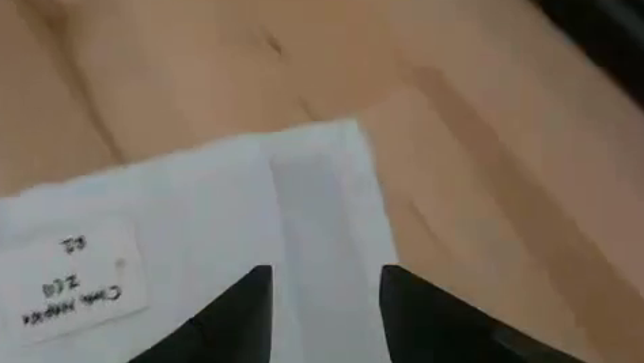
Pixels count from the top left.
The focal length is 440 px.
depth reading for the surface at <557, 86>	18 centimeters
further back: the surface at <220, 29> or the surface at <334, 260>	the surface at <220, 29>
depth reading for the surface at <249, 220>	16 centimeters
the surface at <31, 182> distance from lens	17 centimeters
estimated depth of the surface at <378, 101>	18 centimeters
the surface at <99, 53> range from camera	19 centimeters
